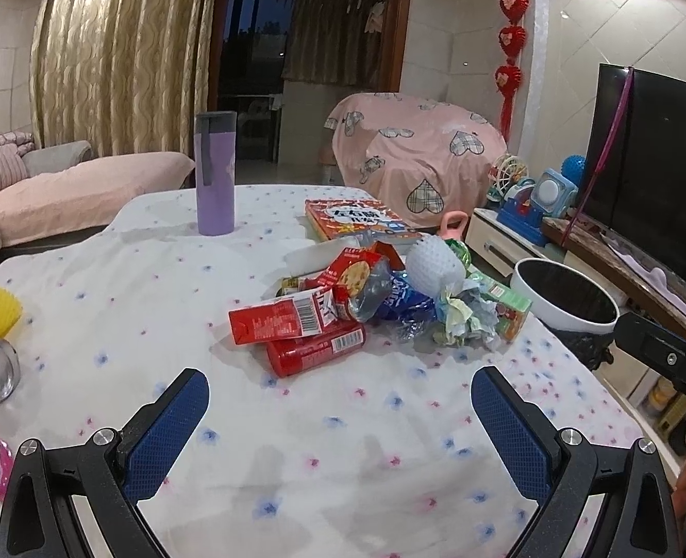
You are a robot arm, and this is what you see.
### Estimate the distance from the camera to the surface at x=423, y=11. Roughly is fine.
~1.8 meters

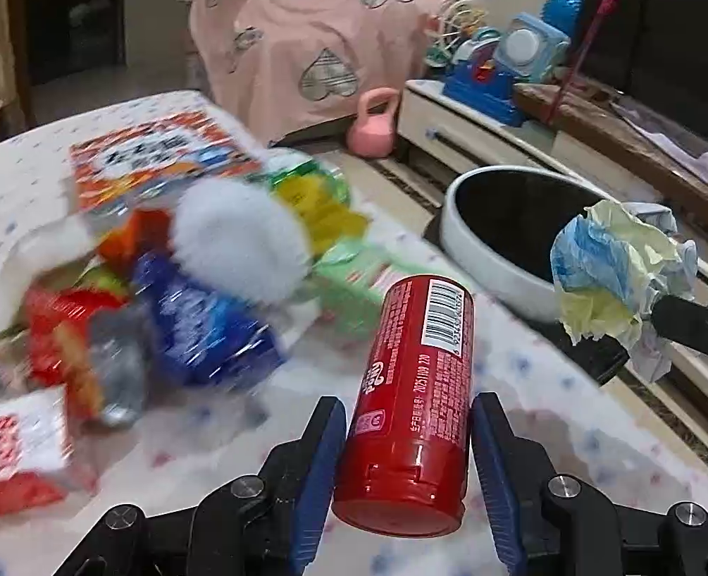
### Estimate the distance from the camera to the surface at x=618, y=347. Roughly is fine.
~0.3 meters

